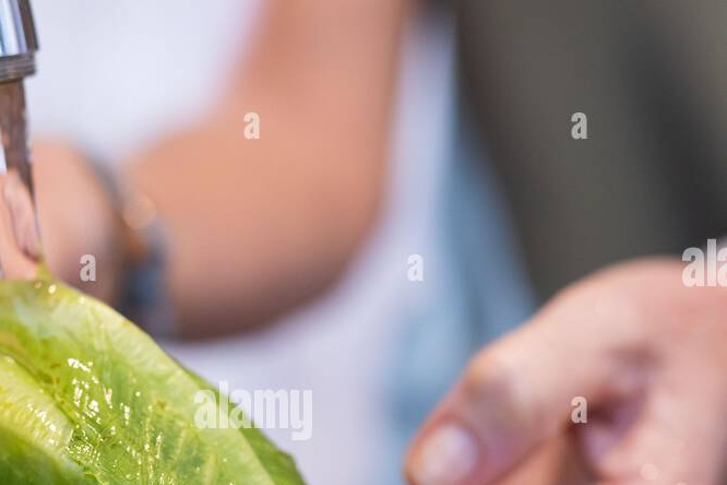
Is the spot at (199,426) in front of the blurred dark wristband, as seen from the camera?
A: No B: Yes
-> B
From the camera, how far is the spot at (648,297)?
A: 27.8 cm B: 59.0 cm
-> B
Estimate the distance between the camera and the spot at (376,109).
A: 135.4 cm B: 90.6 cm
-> B
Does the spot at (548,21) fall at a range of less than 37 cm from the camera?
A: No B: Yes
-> A
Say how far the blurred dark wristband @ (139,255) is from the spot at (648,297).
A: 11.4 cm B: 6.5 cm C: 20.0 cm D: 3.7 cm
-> C
